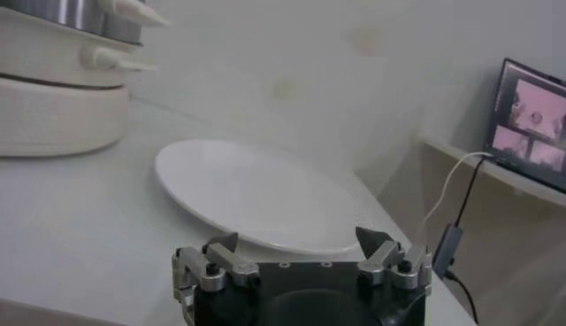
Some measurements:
Checking the spot at [523, 223] against the spot at [53, 83], the one with less depth is the spot at [53, 83].
The camera's distance to the spot at [28, 152] comes out to 314 mm.
Of the pair the spot at [80, 14] and the spot at [402, 237], the one farther out is the spot at [402, 237].
Of the spot at [65, 244] and the spot at [239, 128], the more remote from the camera is the spot at [239, 128].
